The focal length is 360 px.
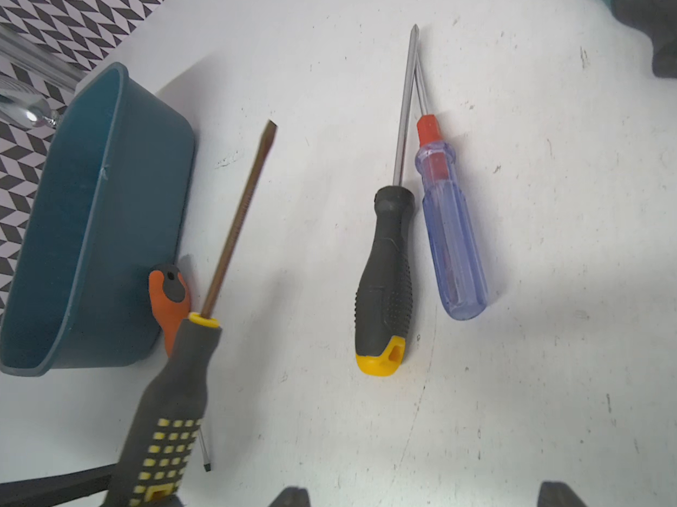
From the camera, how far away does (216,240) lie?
30.6 cm

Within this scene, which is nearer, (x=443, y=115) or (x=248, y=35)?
(x=443, y=115)

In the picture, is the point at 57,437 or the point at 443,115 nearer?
the point at 443,115

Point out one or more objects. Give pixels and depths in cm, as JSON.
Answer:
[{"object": "box wall", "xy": [135, 204], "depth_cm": 31.6}]

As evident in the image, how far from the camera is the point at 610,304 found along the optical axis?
0.118 metres

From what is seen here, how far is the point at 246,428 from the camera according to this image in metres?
0.227

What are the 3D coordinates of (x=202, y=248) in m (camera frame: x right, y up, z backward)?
(-0.107, 0.002, -0.317)

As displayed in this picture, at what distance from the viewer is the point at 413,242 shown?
18.3 centimetres

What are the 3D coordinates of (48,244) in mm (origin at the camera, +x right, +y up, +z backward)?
(-284, 5, -417)

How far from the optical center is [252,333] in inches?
9.76

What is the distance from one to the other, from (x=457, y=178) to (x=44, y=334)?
41.9 cm

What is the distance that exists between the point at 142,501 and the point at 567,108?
0.246m

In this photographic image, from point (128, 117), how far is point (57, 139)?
0.166 metres

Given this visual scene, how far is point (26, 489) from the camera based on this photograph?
0.167m

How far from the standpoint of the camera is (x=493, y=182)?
16.3cm

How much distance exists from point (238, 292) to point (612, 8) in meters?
0.249

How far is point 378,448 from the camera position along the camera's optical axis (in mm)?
165

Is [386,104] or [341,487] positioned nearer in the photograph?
[341,487]
